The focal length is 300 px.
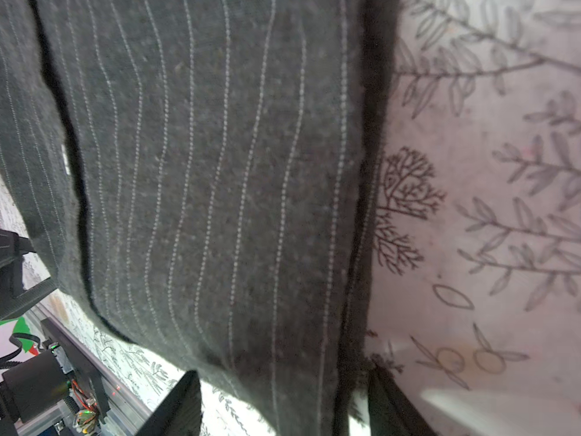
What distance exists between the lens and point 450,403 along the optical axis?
0.273 feet

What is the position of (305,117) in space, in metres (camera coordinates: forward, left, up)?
(0.071, -0.003, 0.022)

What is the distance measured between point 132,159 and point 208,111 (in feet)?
0.113

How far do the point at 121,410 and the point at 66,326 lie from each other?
0.472 feet

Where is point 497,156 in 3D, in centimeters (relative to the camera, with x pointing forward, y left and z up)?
(6.2, -4.3, 1.2)

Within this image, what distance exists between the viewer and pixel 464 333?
76 millimetres

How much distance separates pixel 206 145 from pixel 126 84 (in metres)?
0.031

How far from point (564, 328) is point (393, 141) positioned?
52mm

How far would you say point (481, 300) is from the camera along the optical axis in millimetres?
71

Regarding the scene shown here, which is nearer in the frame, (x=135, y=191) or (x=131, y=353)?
(x=135, y=191)

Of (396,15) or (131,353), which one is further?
(131,353)

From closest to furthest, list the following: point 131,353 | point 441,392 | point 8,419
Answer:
1. point 441,392
2. point 131,353
3. point 8,419

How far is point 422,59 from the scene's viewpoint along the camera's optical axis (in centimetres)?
6.5

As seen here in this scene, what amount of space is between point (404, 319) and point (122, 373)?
291 mm

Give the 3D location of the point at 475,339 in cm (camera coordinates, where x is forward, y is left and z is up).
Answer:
(7.4, -4.6, -2.8)

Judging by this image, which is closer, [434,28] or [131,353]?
[434,28]

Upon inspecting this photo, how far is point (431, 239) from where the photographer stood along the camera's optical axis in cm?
7.4

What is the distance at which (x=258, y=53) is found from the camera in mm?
64

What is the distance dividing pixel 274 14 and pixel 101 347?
0.342m

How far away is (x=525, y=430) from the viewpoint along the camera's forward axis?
7.3cm

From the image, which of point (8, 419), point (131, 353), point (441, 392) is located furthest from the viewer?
point (8, 419)

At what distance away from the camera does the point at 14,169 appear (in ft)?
0.575

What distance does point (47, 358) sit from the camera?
0.353 m
